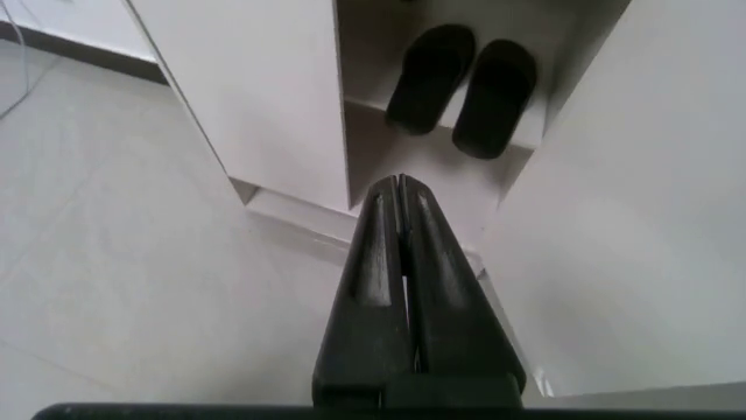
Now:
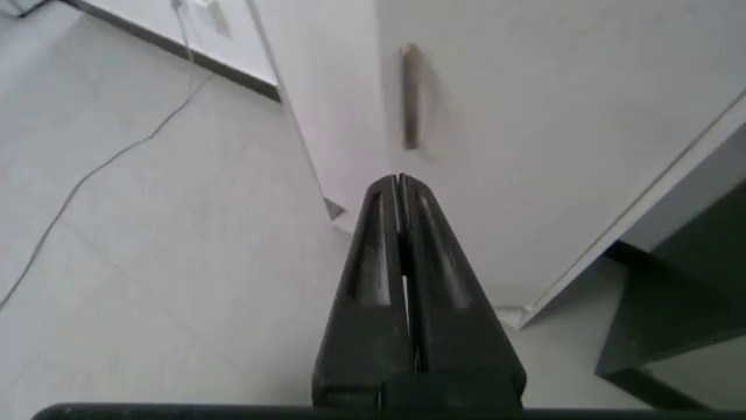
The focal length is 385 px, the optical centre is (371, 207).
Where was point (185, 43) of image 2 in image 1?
[9, 19]
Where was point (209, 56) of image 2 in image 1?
[47, 32]
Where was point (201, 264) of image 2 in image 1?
[82, 290]
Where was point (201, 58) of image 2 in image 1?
[36, 38]
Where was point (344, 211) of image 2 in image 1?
[260, 190]
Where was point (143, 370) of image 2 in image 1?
out of view
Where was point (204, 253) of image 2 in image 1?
[85, 276]
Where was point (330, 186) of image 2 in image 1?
[233, 157]
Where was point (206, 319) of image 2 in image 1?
[101, 356]
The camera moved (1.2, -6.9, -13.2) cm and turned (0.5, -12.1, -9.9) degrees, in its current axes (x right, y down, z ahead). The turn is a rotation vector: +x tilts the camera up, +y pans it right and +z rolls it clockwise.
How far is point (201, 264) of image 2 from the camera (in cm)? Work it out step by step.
In image 1: (82, 290)
Lens distortion: small
Without the rotation = (82, 290) rotated by (-0.5, 12.1, 9.9) degrees = (184, 245)
Disparity in y = 245 − 264 = -19 px
Pixels from centre = 245 − 207 = 38 px
Depth = (focal length × move down − pixels from centre × move ahead) ÷ disparity = (385 × (-6.9) − 38 × (-13.2)) ÷ (-19) = (-2656.5 − (-501.6)) ÷ (-19) = -2154.9 ÷ (-19) = 113.4 cm
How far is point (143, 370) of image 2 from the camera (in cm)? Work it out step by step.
In image 1: out of view, so can't triangulate
Depth ≈ 102.5 cm
